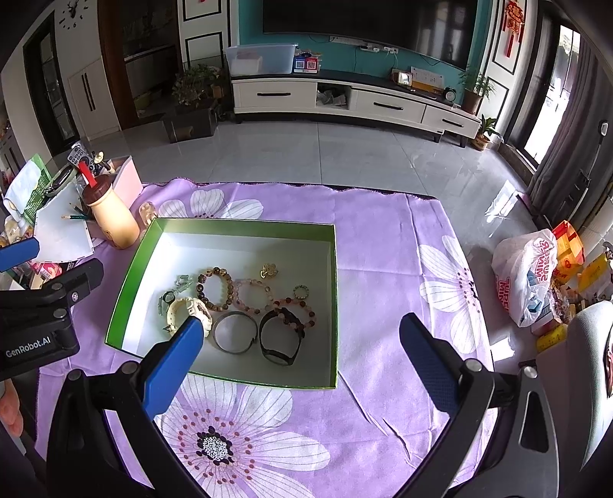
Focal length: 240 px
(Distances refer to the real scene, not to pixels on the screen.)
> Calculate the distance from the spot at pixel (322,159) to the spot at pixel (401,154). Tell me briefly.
Somewhere around 0.58 m.
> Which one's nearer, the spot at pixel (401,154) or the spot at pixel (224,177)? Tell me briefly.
The spot at pixel (224,177), it seems.
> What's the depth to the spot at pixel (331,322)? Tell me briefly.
Looks like 0.26 m.
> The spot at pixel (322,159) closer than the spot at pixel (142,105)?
yes
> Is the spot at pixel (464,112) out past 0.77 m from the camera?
yes
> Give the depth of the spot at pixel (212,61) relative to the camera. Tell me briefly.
Roughly 1.33 m from the viewpoint.
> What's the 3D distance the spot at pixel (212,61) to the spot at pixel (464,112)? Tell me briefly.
Just about 2.11 m.
